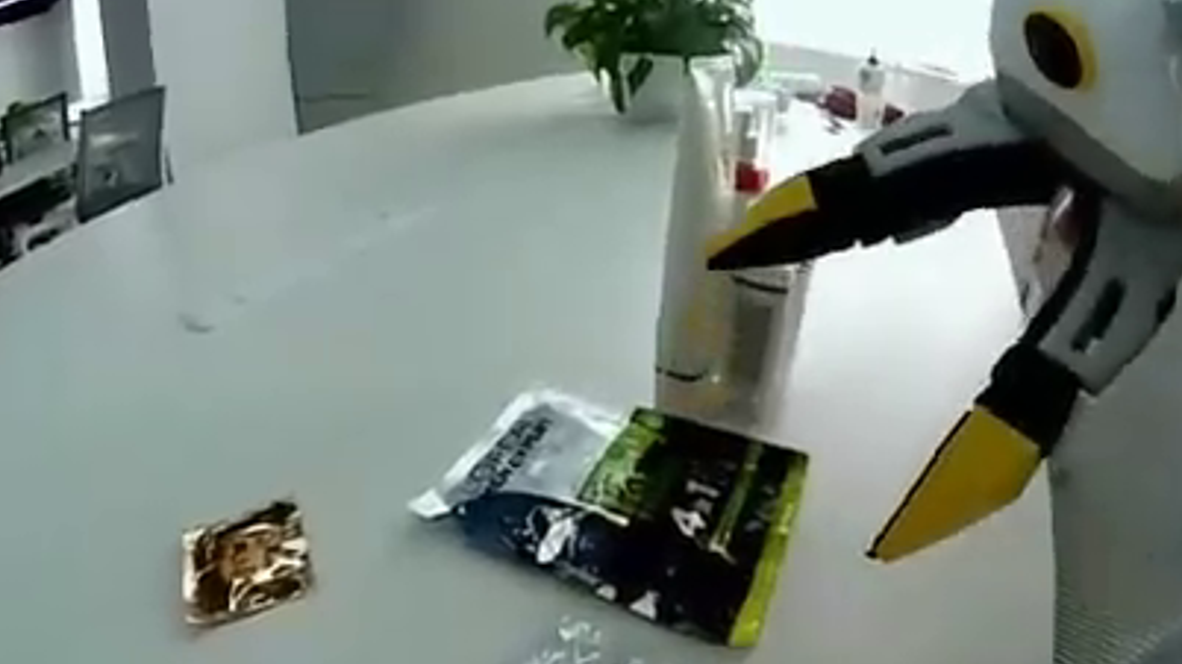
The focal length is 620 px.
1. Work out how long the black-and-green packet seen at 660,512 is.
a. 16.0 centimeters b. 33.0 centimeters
a
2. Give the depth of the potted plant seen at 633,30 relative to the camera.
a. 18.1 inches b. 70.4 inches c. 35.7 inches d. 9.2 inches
c
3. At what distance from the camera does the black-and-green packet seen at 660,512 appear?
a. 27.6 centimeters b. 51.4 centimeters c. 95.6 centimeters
a
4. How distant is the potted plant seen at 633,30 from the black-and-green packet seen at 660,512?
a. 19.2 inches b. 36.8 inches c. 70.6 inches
b
